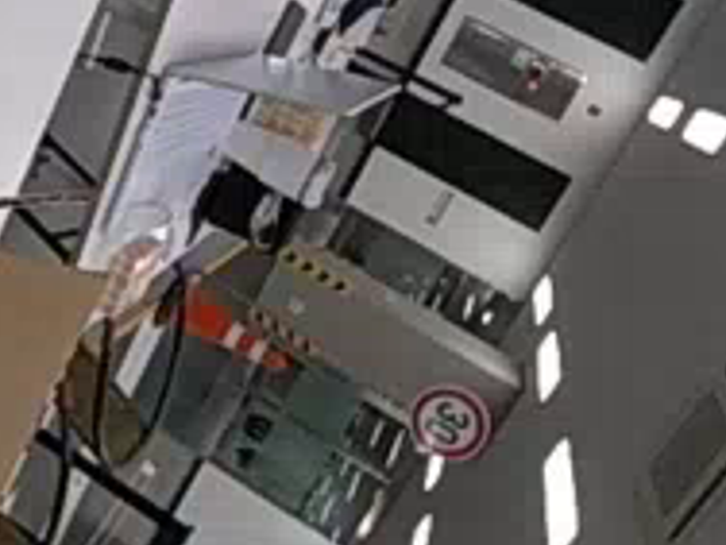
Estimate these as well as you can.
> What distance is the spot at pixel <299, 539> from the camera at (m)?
The camera is 10.731 m from the spot at pixel <299, 539>.
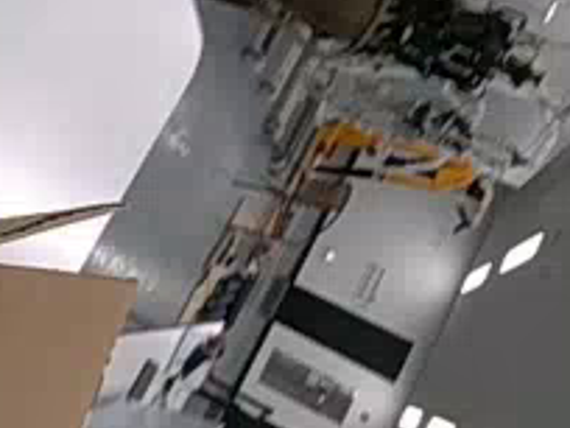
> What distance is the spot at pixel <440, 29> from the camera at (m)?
The camera is 2.728 m from the spot at pixel <440, 29>.
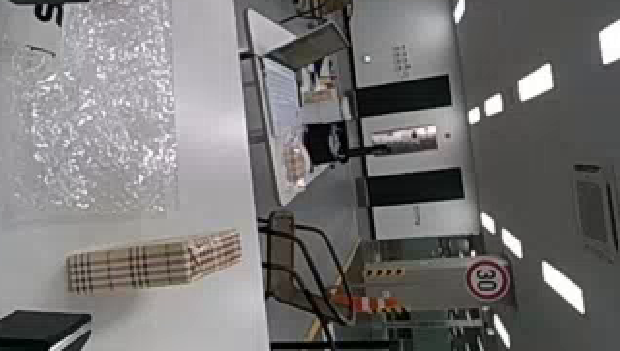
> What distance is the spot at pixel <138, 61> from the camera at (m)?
The camera is 0.409 m from the spot at pixel <138, 61>.
